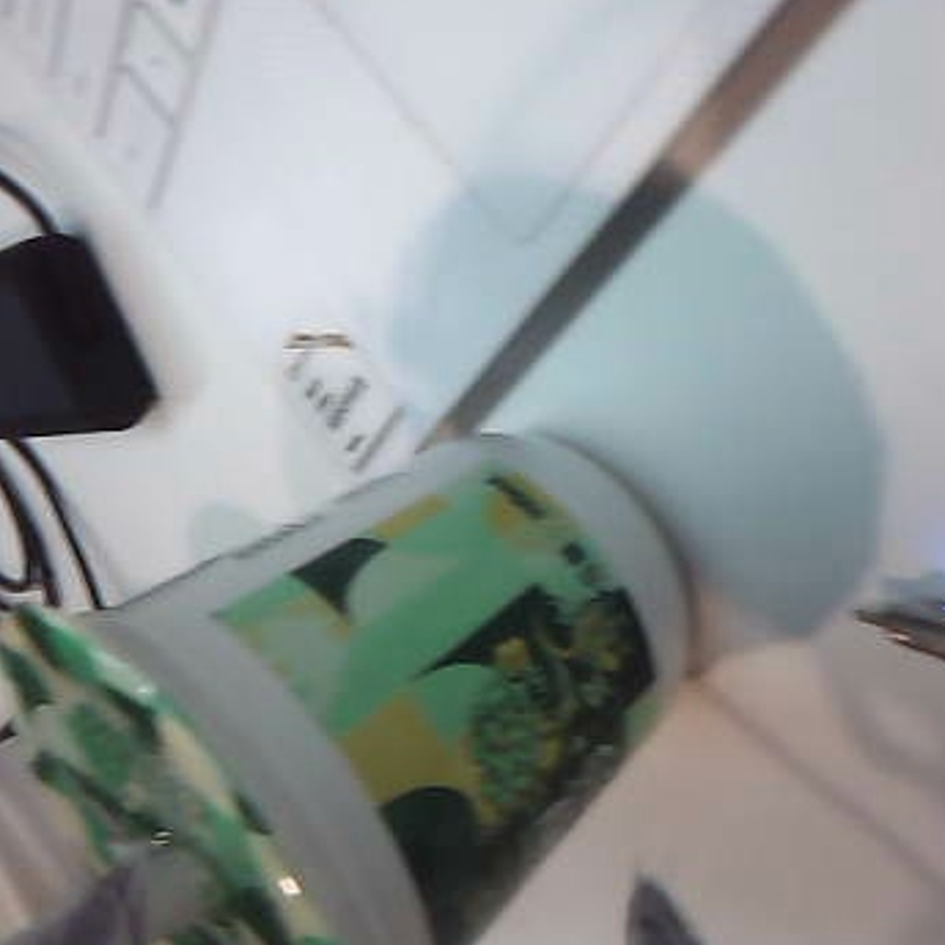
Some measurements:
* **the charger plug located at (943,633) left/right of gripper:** Right.
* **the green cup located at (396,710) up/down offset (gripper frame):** 0.046 meters down.
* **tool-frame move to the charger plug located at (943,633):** 0.071 meters to the right, 0.040 meters down and 0.075 meters forward.
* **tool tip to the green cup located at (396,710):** 0.079 meters.
